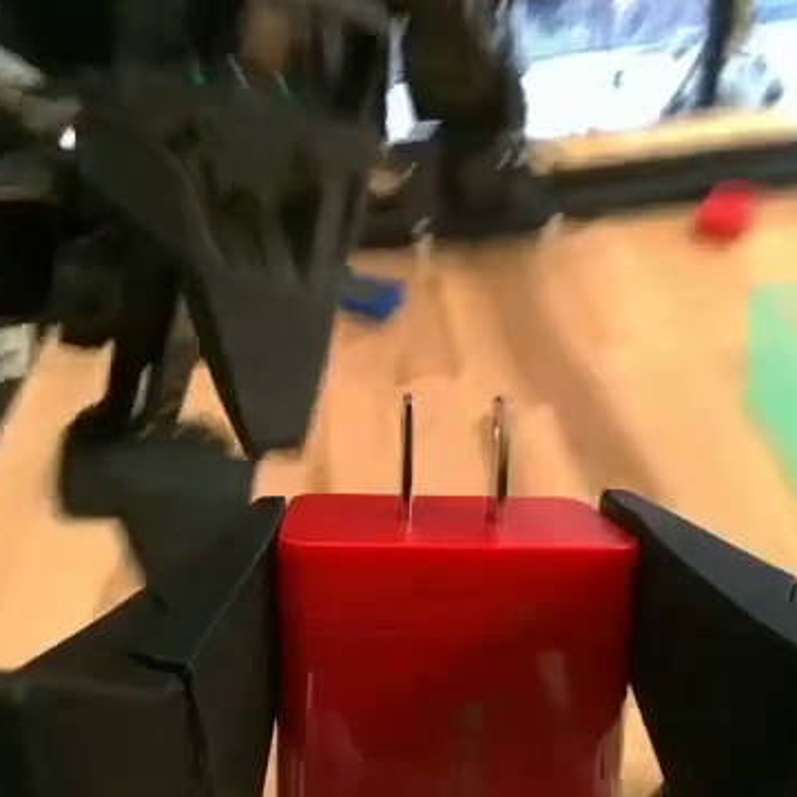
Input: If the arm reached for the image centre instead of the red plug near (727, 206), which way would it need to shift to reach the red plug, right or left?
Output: Right
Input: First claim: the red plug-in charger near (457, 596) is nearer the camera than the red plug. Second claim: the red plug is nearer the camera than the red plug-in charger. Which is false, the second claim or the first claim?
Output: The second claim
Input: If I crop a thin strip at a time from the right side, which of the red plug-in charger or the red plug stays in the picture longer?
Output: The red plug-in charger
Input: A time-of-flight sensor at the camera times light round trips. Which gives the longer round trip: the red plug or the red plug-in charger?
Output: The red plug
